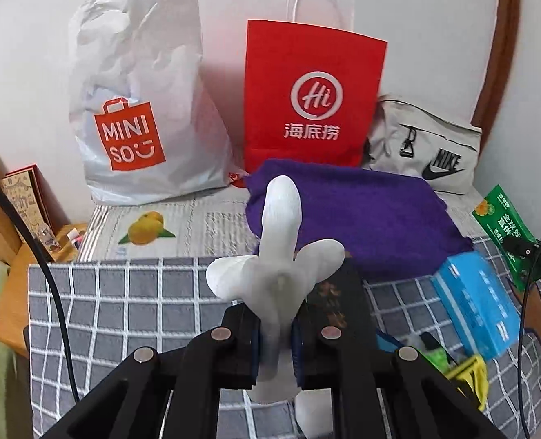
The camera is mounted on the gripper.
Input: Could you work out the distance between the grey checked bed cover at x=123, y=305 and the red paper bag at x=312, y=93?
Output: about 39.8 cm
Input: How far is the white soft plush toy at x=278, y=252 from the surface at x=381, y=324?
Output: about 22.3 cm
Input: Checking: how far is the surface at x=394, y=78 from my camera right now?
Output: about 46.9 cm
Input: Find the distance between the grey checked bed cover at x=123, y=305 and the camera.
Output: about 24.1 cm
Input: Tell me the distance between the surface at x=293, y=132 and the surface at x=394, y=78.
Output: about 32.0 cm
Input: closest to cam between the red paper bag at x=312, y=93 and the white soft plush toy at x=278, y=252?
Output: the white soft plush toy
